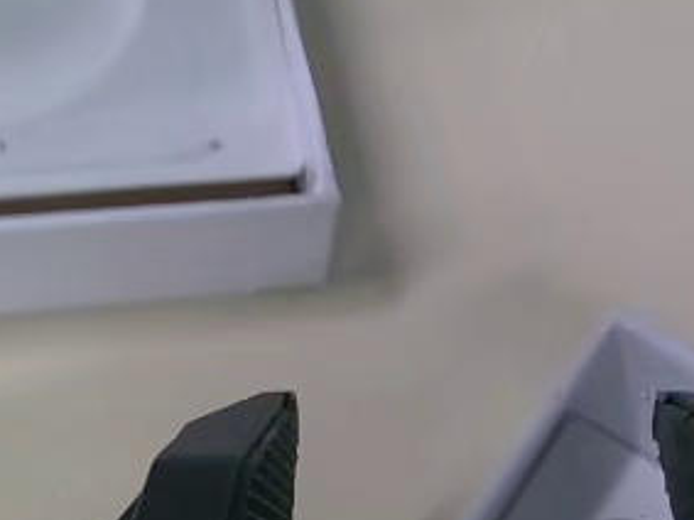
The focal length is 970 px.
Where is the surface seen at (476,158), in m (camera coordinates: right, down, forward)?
(0.025, -0.019, 0.189)

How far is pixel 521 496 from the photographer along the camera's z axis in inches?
5.61

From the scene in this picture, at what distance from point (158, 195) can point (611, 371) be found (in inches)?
3.03

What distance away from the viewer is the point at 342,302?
164 millimetres

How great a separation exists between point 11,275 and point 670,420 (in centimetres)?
9.8

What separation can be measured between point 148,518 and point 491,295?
0.107m

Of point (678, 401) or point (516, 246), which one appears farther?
point (516, 246)

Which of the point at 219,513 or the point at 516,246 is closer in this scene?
the point at 219,513

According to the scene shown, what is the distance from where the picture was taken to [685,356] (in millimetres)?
150

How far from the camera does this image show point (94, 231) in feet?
0.472

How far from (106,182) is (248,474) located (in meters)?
0.084

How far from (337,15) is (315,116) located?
0.052m

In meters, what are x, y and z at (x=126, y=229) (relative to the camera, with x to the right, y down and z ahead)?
(-0.032, -0.004, 0.145)

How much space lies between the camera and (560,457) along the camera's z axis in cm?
14.8

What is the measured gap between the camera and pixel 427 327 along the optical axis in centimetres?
16.3

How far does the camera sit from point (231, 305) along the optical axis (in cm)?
16.0

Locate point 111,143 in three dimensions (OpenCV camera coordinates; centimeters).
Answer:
(-3.7, -1.8, 15.6)

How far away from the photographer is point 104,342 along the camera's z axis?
153mm

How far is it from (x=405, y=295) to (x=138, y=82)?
5.7 cm

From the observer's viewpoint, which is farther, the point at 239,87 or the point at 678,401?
the point at 239,87

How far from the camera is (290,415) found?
98 mm
